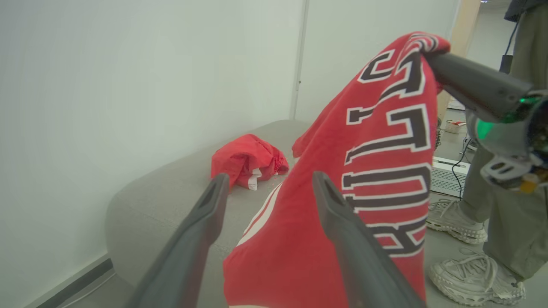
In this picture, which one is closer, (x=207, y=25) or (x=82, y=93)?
(x=82, y=93)

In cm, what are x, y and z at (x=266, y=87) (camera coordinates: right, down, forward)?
(-6.4, -47.7, 130.8)

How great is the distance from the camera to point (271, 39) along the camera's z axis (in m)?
1.197

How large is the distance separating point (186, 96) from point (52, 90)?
1.275 ft

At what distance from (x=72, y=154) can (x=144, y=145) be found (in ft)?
0.651

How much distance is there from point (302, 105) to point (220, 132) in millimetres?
831

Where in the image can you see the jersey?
(385,171)

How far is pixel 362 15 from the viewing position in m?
1.265

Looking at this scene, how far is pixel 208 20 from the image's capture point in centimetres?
76.4

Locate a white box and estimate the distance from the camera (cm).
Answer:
[445,175], 115.3 cm

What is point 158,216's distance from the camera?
422 millimetres

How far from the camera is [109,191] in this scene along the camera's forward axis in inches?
24.05

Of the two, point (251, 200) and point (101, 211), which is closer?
point (251, 200)

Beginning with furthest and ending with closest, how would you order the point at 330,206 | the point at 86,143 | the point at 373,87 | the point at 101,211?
the point at 101,211
the point at 86,143
the point at 373,87
the point at 330,206

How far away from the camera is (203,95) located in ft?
2.786

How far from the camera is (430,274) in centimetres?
66.2

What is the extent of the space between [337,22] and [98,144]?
147.2 cm

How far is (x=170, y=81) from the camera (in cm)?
69.8

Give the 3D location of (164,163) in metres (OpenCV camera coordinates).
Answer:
(-0.421, 0.001, 0.771)
